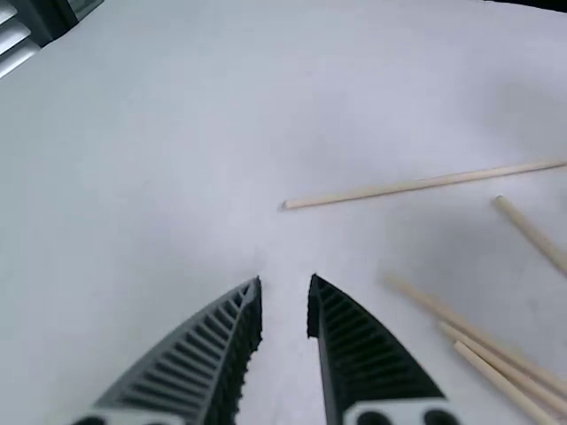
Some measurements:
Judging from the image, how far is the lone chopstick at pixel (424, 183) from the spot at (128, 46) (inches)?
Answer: 12.7
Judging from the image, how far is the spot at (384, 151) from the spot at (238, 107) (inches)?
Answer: 4.9
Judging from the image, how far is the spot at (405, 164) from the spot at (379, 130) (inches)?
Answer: 1.4
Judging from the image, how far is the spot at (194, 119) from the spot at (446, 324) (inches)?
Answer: 9.4
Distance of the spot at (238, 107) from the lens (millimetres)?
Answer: 326
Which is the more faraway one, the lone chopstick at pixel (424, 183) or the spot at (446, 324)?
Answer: lone chopstick at pixel (424, 183)
